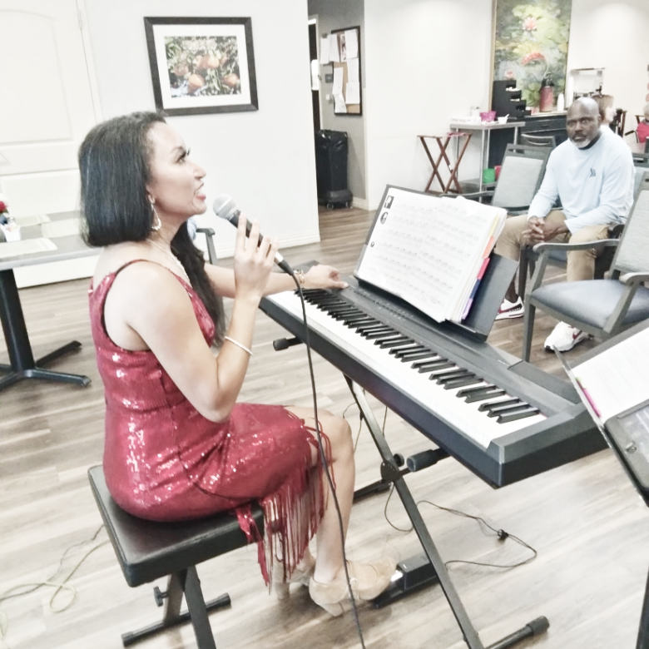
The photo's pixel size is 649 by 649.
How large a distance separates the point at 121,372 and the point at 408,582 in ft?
3.32

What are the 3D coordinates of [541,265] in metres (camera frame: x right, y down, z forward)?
(1.01, -0.27, 2.89)

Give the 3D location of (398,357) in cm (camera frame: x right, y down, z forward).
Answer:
(17, 7, 139)

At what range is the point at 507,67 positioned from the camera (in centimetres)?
736

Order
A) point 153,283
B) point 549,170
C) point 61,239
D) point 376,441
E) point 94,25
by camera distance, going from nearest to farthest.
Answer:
point 153,283 → point 376,441 → point 61,239 → point 549,170 → point 94,25

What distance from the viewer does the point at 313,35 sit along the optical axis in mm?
7945

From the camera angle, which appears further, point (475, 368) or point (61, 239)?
point (61, 239)

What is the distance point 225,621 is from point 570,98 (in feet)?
26.7

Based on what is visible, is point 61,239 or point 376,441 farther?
point 61,239

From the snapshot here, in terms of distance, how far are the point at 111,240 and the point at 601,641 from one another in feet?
4.97

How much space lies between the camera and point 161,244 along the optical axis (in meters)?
1.33

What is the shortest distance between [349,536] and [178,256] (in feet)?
3.49

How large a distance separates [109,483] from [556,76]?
26.4 feet

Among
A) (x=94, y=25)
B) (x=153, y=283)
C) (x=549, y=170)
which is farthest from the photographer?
(x=94, y=25)

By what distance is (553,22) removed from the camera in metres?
7.51

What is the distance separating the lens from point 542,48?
7.50 metres

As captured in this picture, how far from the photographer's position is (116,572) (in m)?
1.88

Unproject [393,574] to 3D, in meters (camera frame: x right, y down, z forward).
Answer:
(0.19, 0.70, 1.73)

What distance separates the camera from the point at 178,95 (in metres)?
4.80

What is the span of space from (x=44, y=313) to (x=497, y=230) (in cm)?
357

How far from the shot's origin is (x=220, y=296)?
170 cm

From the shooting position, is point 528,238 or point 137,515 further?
point 528,238

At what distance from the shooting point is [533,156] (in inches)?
154
